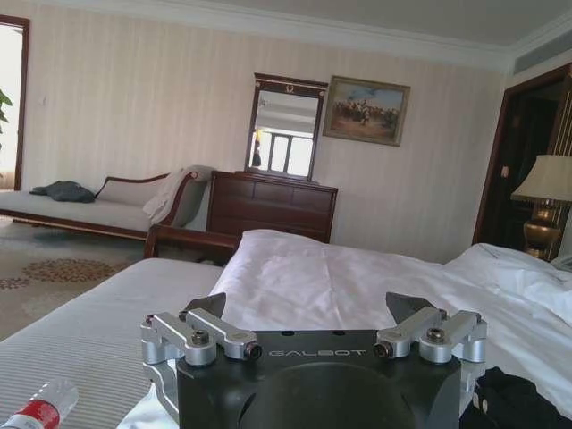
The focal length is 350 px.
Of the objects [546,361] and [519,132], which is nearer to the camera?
[546,361]

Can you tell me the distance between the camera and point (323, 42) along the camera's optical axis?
3463 mm

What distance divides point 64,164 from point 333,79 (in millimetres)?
2889

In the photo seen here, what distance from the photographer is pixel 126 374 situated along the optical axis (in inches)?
30.07

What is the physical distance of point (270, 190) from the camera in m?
3.174

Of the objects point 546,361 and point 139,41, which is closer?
point 546,361

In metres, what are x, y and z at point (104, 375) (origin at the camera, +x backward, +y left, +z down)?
(-0.748, 0.392, 0.334)

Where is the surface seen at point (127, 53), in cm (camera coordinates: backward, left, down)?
(-348.6, 159.8, -166.8)

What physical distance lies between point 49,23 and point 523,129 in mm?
4739

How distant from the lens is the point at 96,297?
3.695 ft

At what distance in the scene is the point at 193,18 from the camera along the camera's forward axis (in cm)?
344.1

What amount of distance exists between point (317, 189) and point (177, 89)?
1761mm

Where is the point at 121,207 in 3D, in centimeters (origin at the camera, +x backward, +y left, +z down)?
(-316.2, 149.9, -11.0)

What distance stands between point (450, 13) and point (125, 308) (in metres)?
3.352

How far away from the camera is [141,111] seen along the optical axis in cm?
355.2

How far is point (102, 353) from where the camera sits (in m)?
0.824

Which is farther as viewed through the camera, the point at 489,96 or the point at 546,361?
the point at 489,96

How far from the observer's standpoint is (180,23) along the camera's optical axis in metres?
3.448

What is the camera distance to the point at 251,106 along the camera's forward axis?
3.541 meters

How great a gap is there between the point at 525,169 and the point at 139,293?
3584mm

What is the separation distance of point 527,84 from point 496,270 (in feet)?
8.314
